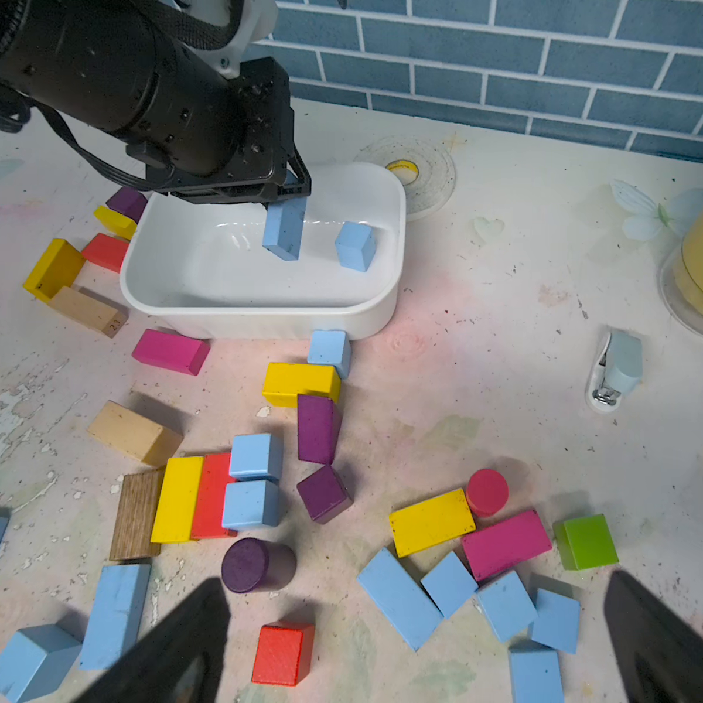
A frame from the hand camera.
Query: Say the depth of the cube located at (586, 545).
Result: 272mm
Query: left or right of the jaws: the yellow block located at (433, 521)
Result: right
Query: I need the approach-axis distance from the fingertips to the blue block located at (386, 582).
Result: 123mm
Query: If we only count the gripper's forward direction, how far is the yellow block located at (433, 521) from the fingertips?
Result: 154mm
Query: Find the left/right offset of the blue block located at (386, 582) relative to the tips of the gripper.
Result: 16mm to the left
